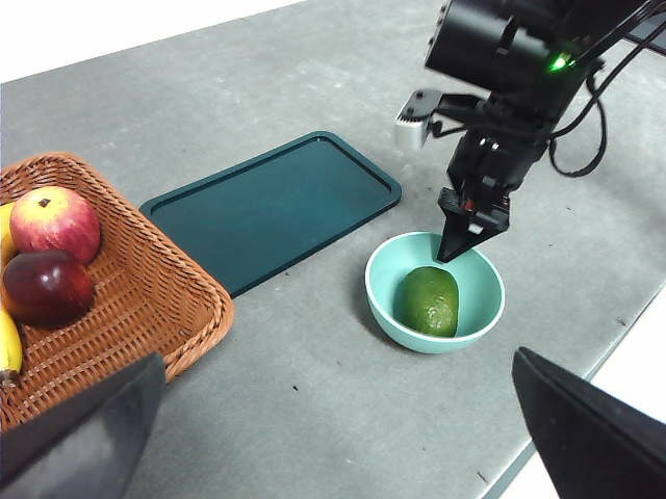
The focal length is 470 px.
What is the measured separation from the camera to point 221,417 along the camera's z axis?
37.8 cm

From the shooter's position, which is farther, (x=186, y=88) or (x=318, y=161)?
(x=186, y=88)

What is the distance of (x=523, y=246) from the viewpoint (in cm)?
52.3

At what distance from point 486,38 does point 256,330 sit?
0.30 m

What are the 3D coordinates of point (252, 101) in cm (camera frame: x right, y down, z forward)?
(-12.8, -21.6, 68.5)

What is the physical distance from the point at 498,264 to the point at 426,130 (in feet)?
0.63

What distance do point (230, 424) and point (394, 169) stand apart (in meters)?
0.36

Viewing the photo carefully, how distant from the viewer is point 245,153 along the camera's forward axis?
0.60 meters

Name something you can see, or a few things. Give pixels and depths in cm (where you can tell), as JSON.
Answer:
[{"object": "red apple-like fruit", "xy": [55, 222], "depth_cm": 40.7}, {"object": "pale teal bowl", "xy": [382, 306]}, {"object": "wicker basket", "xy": [157, 301], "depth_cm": 42.8}, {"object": "dark green avocado", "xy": [429, 299], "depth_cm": 40.9}, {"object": "banana", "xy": [8, 348], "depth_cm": 36.1}, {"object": "grey table", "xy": [313, 417], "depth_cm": 38.1}]

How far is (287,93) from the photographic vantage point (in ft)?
2.31

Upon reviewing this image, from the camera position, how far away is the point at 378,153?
0.62 metres

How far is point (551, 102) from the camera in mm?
344

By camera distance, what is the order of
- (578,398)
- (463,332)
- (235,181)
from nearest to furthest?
(578,398) < (463,332) < (235,181)

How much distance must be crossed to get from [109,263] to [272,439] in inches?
9.22

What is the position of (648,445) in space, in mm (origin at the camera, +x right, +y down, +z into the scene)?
(50, 32, 76)

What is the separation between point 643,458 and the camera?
0.248 feet

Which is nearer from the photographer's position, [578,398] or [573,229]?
[578,398]

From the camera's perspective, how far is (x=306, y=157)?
600 millimetres
